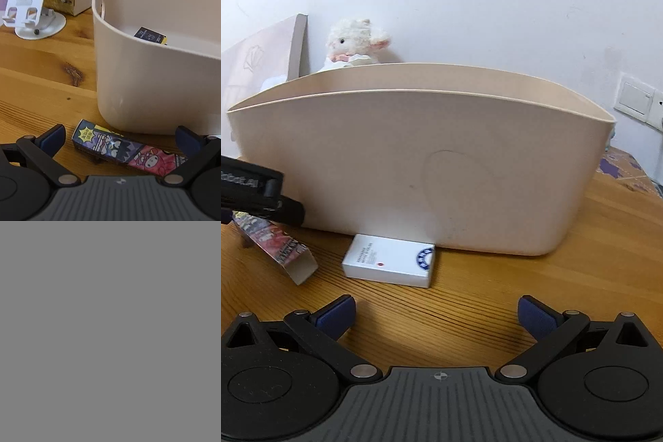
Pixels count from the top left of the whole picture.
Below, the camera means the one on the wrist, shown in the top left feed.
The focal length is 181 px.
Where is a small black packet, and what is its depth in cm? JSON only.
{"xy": [148, 35], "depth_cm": 23.5}
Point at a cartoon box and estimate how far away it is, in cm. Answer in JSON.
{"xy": [121, 149], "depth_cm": 14.1}
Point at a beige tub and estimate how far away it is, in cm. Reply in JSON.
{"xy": [169, 95], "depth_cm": 11.1}
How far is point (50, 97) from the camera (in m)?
0.194
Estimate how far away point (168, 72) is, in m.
0.094
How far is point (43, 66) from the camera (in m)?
0.223
